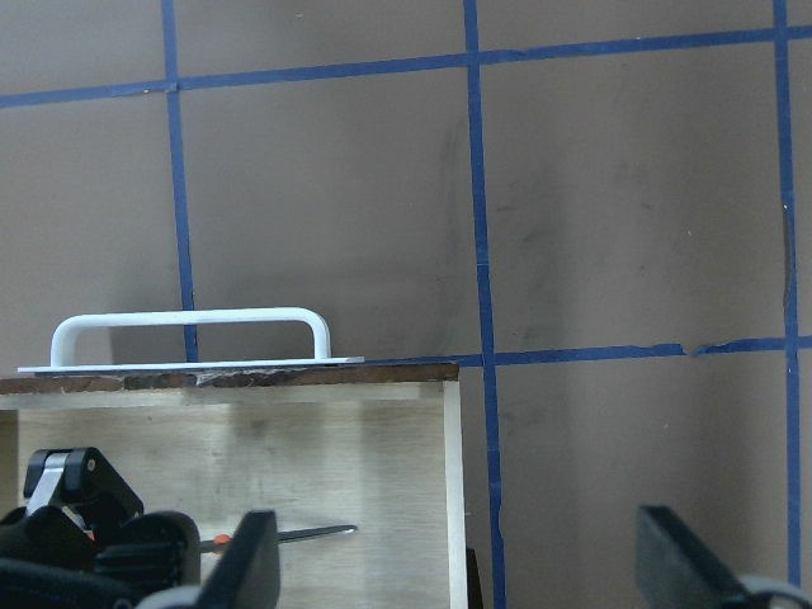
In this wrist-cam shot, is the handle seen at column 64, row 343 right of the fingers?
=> No
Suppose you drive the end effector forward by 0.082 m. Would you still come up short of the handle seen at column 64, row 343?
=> Yes
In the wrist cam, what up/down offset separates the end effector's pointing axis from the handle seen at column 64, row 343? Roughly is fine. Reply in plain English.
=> In the end effector frame, the vertical misalignment between the approach axis and the handle seen at column 64, row 343 is 0.02 m up.
